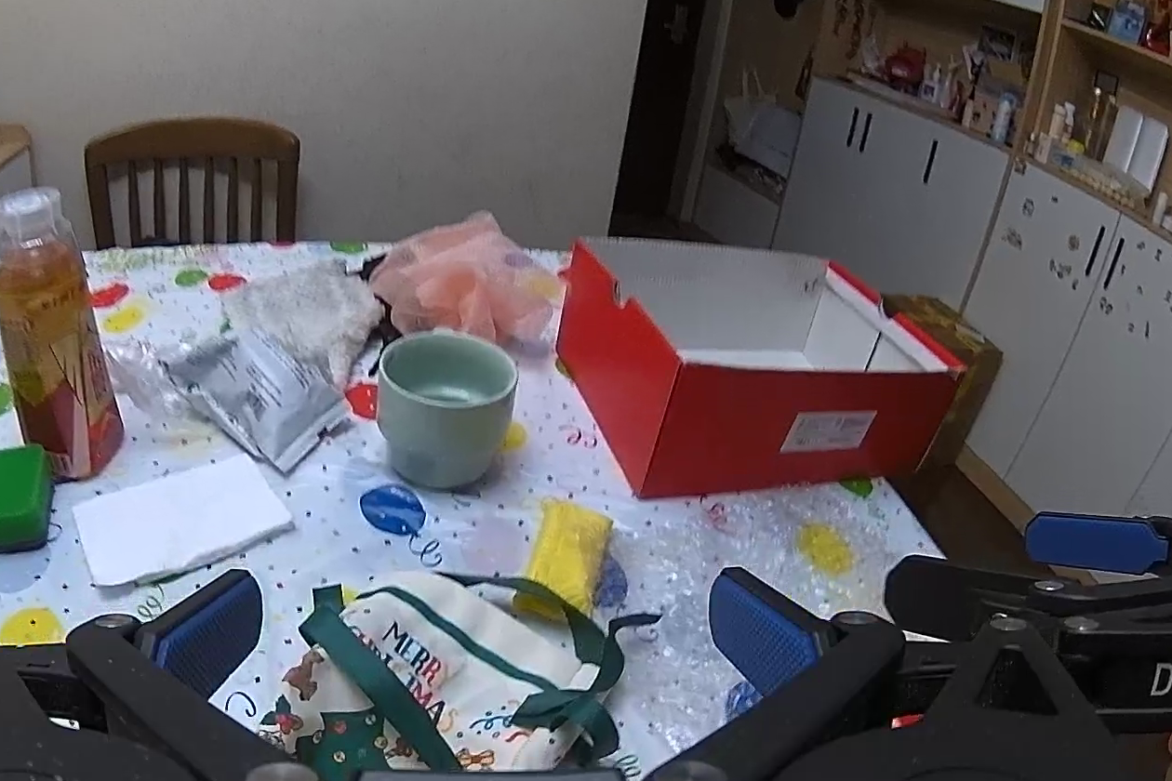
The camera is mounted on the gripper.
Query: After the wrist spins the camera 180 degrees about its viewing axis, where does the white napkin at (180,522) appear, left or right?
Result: Right.
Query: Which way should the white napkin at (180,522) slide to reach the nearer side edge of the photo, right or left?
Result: Left.
